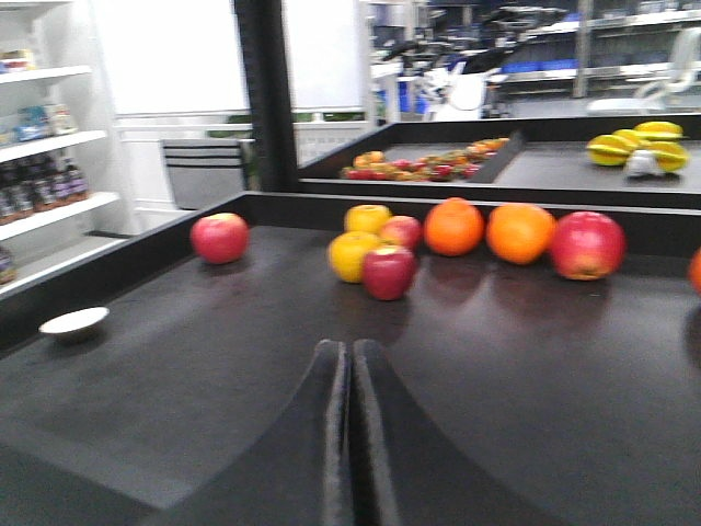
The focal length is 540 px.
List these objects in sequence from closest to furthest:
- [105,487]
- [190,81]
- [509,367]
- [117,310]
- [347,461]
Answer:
[347,461], [105,487], [509,367], [117,310], [190,81]

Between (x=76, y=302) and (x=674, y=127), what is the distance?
142.2 centimetres

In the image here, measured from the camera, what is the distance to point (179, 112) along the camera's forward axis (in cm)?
220.5

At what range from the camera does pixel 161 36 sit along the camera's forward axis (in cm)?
209.5

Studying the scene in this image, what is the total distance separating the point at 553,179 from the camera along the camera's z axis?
4.181 feet

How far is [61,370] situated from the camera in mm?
683

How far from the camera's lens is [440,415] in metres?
0.54

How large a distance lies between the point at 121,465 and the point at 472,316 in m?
0.46

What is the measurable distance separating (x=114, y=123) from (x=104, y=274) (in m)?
1.78

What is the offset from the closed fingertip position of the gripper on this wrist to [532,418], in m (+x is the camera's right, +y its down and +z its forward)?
(0.178, 0.134, 0.404)

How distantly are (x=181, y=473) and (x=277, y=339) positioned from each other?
239mm

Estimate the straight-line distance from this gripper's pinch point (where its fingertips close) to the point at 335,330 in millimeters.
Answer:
603

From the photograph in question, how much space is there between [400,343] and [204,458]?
0.27m

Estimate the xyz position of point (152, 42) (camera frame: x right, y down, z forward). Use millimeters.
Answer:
(-756, -798, 2125)

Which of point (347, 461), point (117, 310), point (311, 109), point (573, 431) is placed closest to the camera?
point (347, 461)

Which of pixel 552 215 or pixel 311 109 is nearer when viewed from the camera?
pixel 552 215

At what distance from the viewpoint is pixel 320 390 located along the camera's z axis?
9.3cm

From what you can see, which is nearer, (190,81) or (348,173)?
(348,173)

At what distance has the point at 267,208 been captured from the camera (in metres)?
1.16

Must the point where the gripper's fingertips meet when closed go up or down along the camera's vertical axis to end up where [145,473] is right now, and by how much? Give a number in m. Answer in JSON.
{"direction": "down", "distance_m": 0.141}

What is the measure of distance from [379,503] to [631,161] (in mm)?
1328

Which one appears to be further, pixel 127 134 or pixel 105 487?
pixel 127 134

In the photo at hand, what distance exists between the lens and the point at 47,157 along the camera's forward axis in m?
2.66

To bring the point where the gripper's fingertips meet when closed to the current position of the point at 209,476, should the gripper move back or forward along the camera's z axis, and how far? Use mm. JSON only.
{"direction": "forward", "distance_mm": 369}

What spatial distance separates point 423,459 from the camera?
7.3 cm

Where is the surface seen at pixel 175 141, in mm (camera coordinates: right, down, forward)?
(-700, -430, 2226)

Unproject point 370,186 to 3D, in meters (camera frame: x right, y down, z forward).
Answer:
(0.050, -0.128, 1.153)
